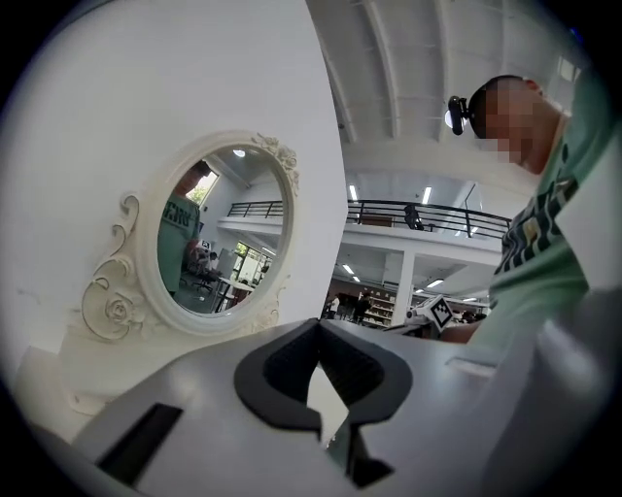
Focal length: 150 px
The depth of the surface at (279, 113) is 1.5 feet.
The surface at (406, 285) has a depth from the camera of 8.4 feet.
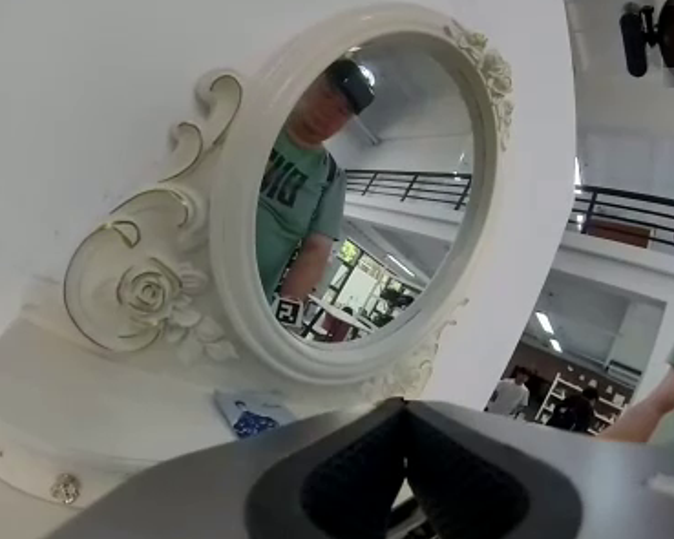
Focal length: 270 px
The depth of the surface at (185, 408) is 0.9 feet.
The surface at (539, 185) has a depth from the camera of 2.4 feet.
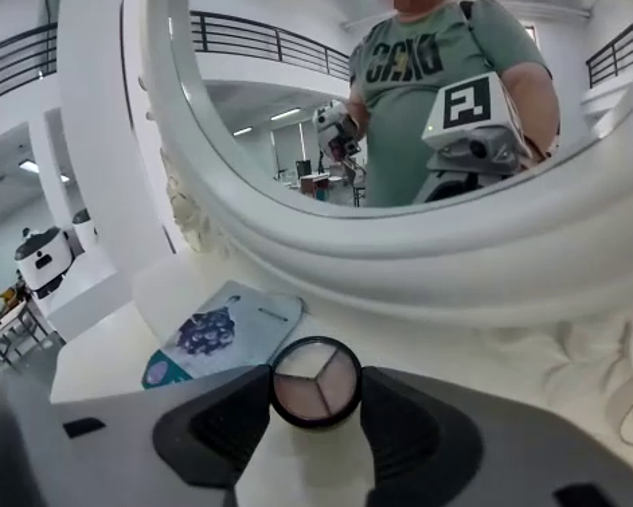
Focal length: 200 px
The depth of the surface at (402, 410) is 0.2 feet.
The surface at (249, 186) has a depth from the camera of 0.6 feet.
